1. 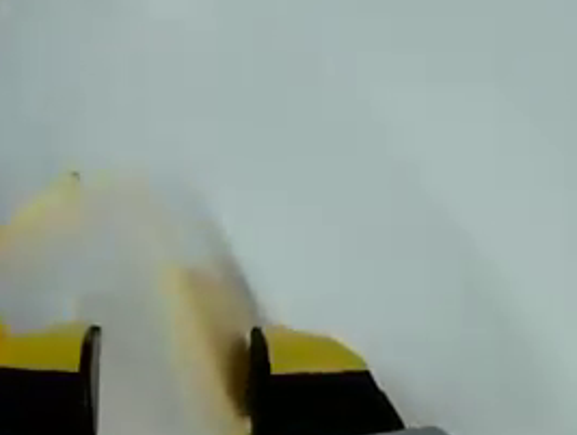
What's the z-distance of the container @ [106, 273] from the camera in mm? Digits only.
231

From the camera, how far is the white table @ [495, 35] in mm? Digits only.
204

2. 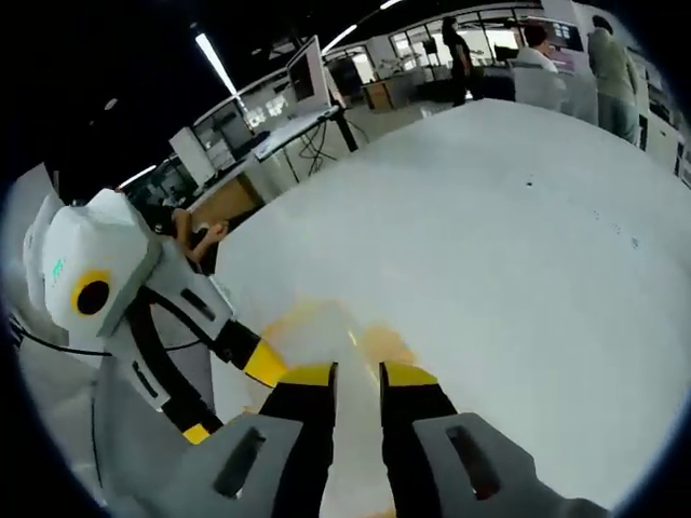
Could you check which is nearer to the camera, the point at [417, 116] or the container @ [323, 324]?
container @ [323, 324]

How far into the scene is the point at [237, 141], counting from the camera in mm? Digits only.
3508

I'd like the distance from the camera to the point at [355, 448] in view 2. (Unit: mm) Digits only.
158

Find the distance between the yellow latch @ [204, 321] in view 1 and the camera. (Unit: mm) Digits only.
202

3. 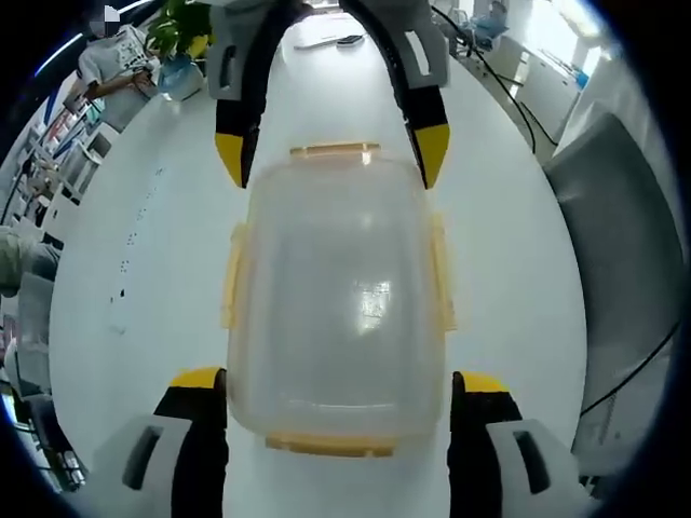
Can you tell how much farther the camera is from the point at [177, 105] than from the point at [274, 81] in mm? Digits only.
54

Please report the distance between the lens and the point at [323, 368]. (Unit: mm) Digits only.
138

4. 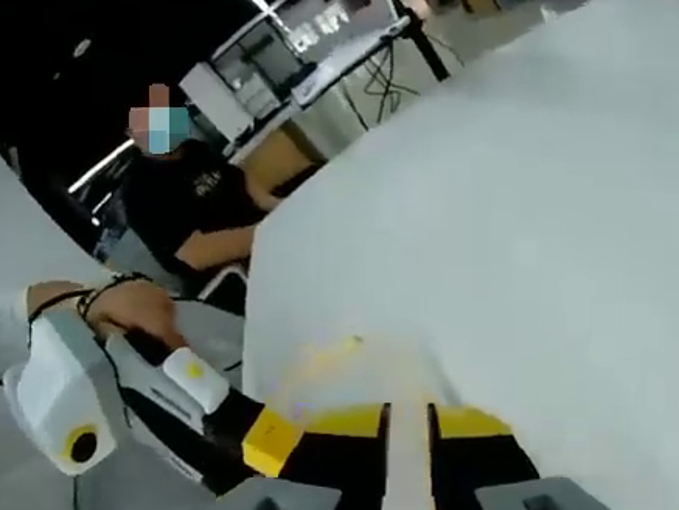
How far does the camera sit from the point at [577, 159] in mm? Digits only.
243

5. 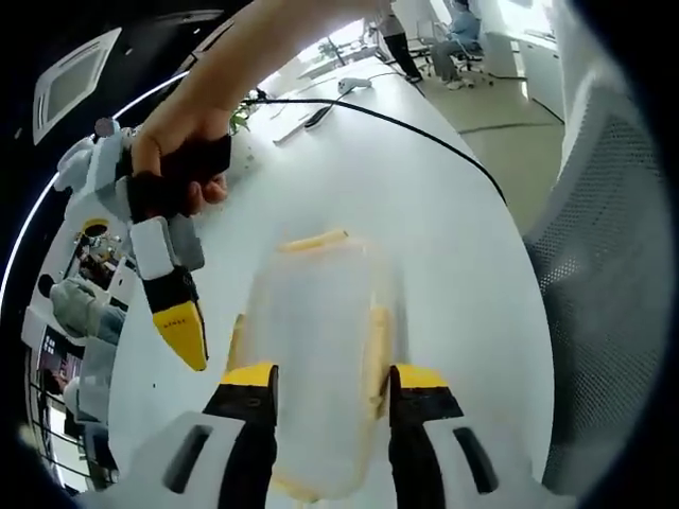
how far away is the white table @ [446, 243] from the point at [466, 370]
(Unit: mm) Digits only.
121

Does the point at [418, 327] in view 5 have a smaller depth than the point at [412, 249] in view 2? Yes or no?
yes

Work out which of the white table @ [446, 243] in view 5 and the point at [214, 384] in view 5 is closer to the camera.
white table @ [446, 243] in view 5

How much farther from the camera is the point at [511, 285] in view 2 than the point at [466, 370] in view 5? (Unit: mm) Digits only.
67

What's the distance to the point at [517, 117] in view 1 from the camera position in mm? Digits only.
186

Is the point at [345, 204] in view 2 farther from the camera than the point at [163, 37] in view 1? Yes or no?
yes

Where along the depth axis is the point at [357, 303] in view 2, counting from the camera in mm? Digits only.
271

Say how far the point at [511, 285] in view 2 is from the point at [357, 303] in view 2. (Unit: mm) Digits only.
180

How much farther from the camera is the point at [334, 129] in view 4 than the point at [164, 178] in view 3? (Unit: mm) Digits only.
1826

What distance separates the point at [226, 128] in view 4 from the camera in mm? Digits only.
3820

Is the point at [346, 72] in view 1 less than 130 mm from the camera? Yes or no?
no

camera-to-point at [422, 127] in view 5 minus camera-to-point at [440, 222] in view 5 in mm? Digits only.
106

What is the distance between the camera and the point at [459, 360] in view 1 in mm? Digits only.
162

